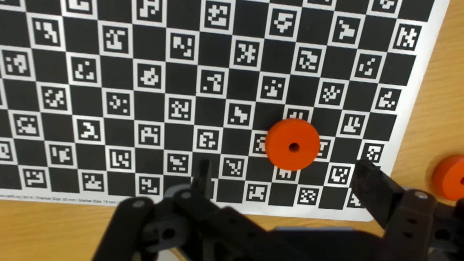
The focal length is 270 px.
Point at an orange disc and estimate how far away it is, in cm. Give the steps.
Position in the image: (292, 138)
Edge pixels: (265, 144), (319, 144)
Apparent size = 319 − 265 = 54 px
Real size ≈ 3.7 cm
Depth = focal length × real size / apparent size = 270 × 3.7 / 54 = 18.5 cm
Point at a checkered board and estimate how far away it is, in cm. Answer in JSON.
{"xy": [150, 84], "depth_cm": 17.1}
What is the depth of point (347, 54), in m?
0.170
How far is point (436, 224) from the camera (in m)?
0.110
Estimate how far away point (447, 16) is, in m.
0.181
